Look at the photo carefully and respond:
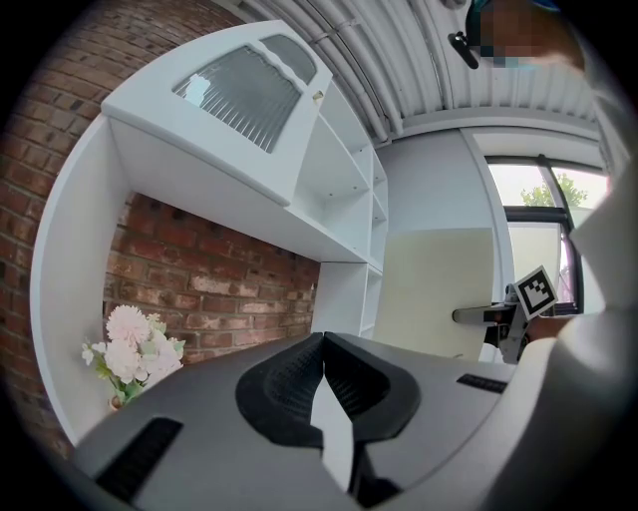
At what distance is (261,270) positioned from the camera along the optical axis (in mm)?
540

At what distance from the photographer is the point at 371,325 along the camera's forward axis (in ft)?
1.953

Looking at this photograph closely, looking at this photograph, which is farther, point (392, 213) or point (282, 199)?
point (392, 213)

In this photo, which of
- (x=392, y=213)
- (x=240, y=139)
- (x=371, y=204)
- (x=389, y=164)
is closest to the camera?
(x=240, y=139)

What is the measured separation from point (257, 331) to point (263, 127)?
611 mm

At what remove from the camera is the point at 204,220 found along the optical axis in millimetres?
378

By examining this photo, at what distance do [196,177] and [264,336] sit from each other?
57.2 centimetres

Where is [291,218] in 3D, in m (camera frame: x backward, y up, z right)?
(-0.280, 0.072, -0.056)

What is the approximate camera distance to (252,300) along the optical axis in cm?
50.6

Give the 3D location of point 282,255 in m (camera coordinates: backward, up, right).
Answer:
(-0.622, 0.004, -0.161)

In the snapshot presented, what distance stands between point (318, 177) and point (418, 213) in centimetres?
86.2

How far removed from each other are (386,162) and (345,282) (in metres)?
1.357

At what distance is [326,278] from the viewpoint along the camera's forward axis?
645 mm

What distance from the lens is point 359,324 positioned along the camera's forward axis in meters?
0.510

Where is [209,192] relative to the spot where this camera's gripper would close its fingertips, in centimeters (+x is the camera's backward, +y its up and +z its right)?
(-10.2, 16.2, -19.8)

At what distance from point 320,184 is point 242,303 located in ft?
1.875

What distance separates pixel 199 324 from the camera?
35.5 cm

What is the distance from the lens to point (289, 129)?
0.227 meters

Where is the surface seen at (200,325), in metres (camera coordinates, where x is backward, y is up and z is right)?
(-0.358, -0.211, -0.361)

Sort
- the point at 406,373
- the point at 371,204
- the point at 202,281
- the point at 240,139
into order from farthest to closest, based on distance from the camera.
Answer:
the point at 371,204 → the point at 202,281 → the point at 240,139 → the point at 406,373

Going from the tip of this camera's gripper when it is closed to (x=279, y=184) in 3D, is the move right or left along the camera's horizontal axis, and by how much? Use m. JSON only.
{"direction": "left", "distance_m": 0.072}

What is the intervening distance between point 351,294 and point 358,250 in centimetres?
17.5

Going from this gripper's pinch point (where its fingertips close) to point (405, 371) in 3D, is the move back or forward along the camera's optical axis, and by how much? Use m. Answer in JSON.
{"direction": "back", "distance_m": 0.058}

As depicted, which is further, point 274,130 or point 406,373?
point 274,130

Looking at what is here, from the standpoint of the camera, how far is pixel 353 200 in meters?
0.642

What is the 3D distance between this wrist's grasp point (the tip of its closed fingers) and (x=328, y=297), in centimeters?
52.2
